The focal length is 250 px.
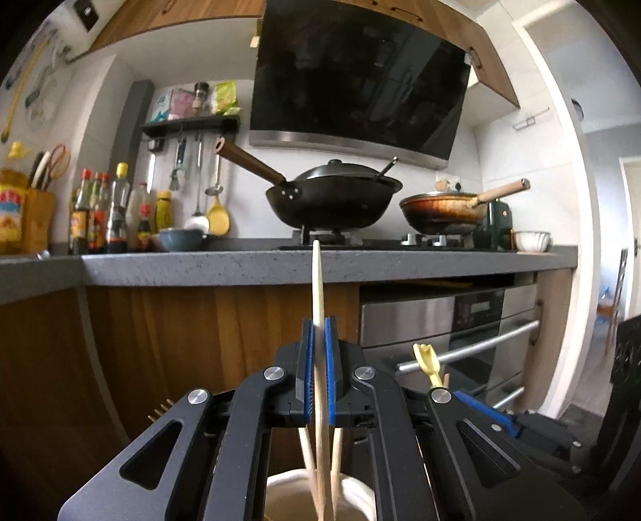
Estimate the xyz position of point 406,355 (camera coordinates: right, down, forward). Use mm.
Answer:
(156, 164, 408)

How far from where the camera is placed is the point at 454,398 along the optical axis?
62 millimetres

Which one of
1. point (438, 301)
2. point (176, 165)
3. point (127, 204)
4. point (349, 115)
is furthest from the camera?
point (349, 115)

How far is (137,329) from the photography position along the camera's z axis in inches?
11.65

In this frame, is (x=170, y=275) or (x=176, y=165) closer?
(x=170, y=275)

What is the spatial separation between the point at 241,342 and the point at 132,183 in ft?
2.789

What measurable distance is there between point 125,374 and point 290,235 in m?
0.717

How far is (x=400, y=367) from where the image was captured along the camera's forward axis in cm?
35.8

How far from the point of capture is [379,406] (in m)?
0.062

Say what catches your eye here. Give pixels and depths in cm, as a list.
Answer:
- thin pale wooden chopstick (317, 289): 14.3 cm

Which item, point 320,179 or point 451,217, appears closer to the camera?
point 320,179

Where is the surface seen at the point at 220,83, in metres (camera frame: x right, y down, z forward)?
(-0.384, -0.693, 0.696)

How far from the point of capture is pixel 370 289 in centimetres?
43.3

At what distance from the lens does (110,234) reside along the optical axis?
0.463 metres

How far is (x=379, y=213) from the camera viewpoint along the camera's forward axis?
64.0cm

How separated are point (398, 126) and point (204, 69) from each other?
2.729ft

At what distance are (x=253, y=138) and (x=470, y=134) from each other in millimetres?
1210

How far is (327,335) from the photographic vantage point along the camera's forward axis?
0.107m
